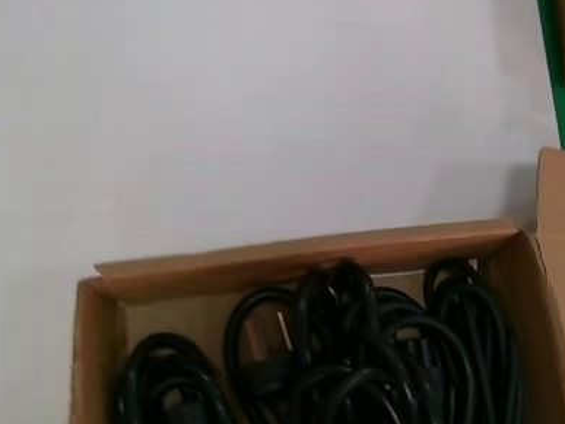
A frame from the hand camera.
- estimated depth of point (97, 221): 271 mm
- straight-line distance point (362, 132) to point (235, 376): 139 mm
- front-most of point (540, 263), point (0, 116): Point (540, 263)
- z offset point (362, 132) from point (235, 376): 54 mm
